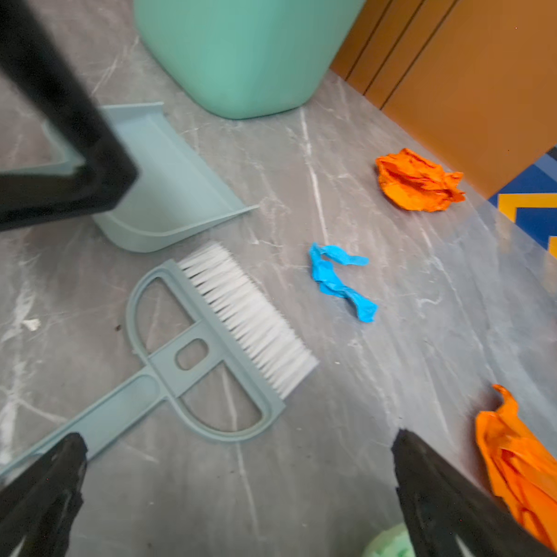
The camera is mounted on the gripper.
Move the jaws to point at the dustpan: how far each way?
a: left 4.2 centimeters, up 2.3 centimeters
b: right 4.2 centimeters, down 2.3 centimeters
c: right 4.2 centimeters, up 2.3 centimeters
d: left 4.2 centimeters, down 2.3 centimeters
a
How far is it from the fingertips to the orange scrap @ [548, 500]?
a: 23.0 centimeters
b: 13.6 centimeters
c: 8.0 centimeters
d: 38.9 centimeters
a
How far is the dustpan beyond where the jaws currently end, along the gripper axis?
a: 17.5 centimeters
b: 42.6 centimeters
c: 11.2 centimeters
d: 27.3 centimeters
a
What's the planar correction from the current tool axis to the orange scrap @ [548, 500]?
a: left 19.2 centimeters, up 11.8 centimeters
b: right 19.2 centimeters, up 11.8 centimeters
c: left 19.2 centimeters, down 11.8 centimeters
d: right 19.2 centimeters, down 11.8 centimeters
d
